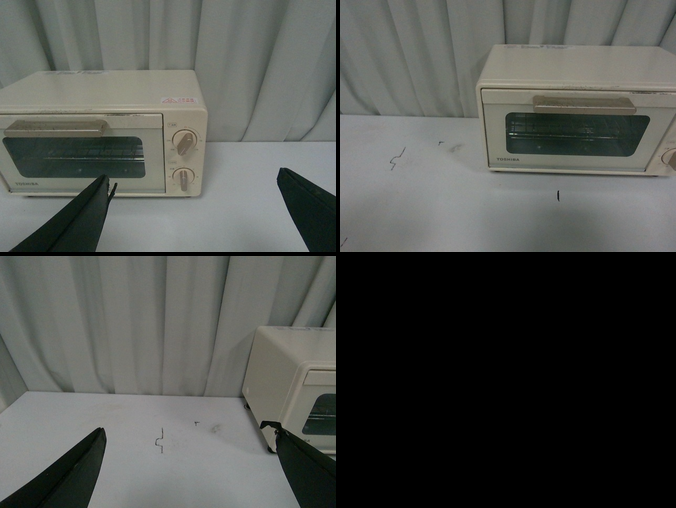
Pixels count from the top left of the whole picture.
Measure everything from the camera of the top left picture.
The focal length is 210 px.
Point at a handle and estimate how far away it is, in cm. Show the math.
Position in the image: (55, 127)
Edge pixels: (7, 128), (104, 128)
Apparent size = 104 - 7 = 97 px
True size ≈ 13.3 cm
Depth = focal length · true size / apparent size = 210 · 13.3 / 97 = 28.8 cm
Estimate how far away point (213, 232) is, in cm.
34.9
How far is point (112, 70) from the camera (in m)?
0.455
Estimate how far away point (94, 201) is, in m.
0.082
